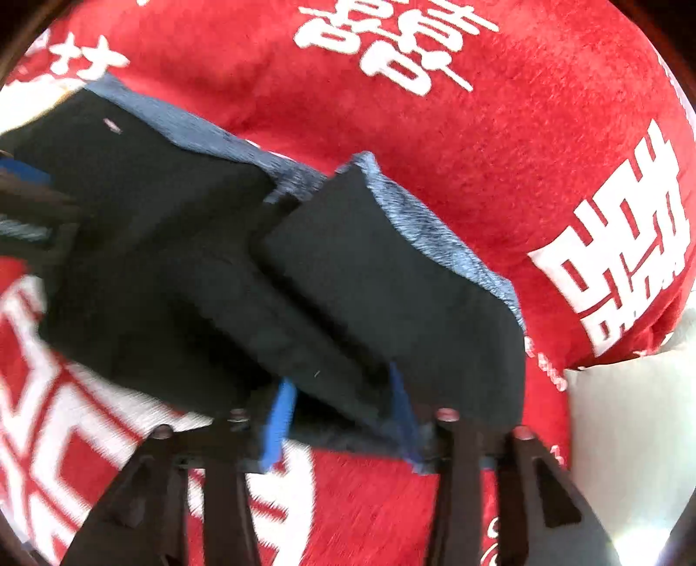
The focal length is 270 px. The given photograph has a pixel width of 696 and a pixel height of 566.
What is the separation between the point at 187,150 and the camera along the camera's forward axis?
164mm

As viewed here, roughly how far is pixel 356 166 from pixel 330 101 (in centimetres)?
11.5

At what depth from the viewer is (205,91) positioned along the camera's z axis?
21.2 centimetres

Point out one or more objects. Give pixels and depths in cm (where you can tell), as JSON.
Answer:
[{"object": "cream pillow", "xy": [631, 414]}, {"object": "red blanket", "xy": [500, 131], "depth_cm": 17.3}]

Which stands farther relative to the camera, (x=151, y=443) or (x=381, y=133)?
(x=381, y=133)

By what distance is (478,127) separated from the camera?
178mm

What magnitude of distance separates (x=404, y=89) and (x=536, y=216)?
0.592 feet

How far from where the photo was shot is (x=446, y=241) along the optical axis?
174 millimetres

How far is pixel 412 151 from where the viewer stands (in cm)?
22.0

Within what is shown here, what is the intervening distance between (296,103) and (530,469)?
1.005ft

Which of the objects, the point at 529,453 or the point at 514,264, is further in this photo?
the point at 514,264

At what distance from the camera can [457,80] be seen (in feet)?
0.506

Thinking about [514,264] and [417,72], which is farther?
[514,264]

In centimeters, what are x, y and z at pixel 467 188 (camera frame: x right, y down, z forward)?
(12.3, -10.5, 22.6)

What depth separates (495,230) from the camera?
0.248m

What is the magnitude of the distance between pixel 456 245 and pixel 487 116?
130 millimetres

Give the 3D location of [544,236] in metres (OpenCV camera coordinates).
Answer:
(0.222, -0.065, 0.226)

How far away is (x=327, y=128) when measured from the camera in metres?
0.228
